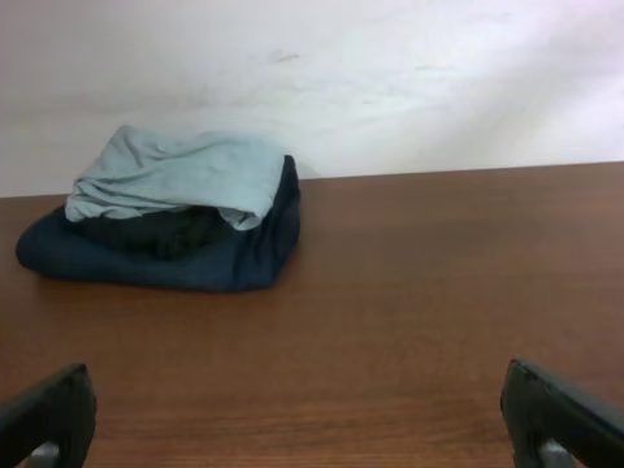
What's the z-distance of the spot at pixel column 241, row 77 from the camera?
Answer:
0.555m
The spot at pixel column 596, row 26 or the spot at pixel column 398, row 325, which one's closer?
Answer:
the spot at pixel column 398, row 325
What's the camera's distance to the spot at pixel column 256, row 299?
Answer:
0.390m
